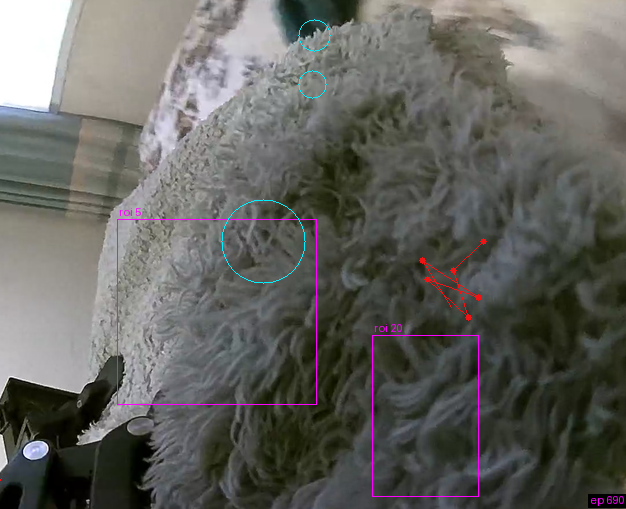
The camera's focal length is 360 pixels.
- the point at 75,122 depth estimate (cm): 140.3
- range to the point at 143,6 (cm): 106.6
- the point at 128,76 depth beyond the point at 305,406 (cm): 124.3
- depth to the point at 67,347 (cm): 160.4
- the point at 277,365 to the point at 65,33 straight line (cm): 171.7
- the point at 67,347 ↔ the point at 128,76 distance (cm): 149.8
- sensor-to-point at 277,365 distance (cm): 6.8
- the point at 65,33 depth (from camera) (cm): 102.5
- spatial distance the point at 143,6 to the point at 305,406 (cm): 159.9
